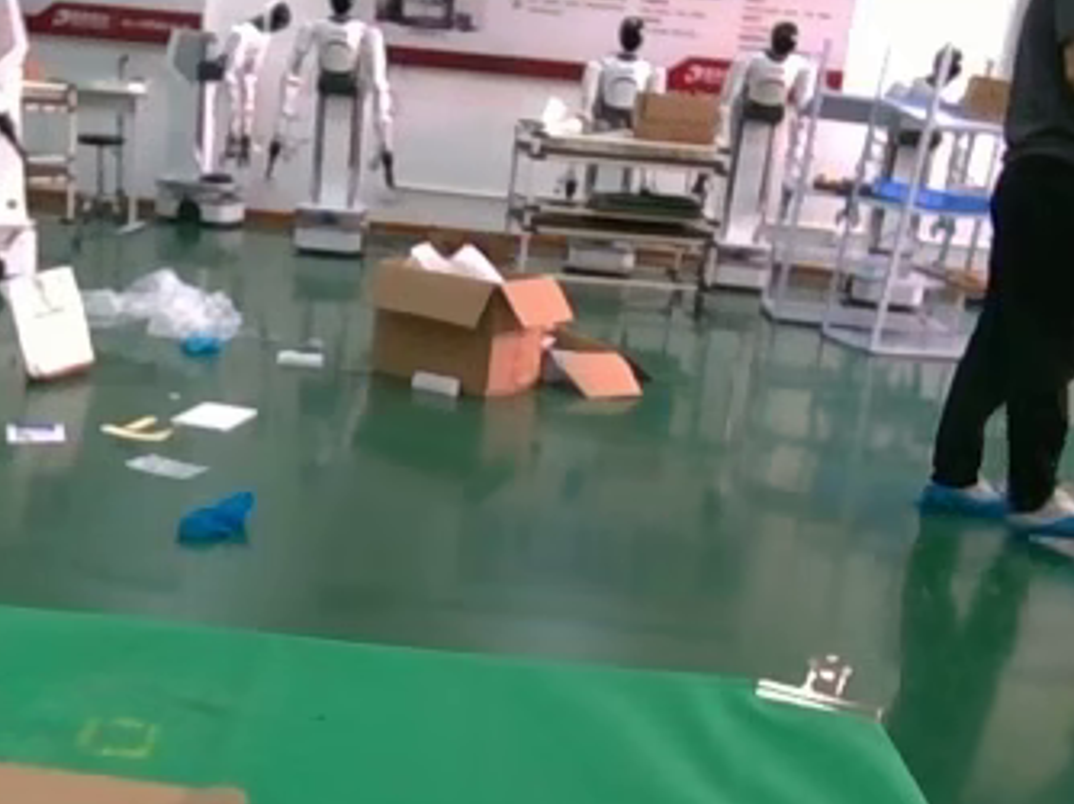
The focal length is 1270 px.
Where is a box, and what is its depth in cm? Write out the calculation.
Pixel: (471, 332)
Edge pixels: (376, 321), (545, 340)
Size in the image = sqrt((545 - 376)**2 + (340 - 321)**2) = 170 px
Physical size ~ 60.0 cm
Depth = focal length * physical size / size in the image = 1270 * 60.0 / 170 = 448.2 cm
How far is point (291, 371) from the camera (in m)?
4.473
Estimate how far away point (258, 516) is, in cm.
315.9
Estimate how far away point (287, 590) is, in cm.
278.5
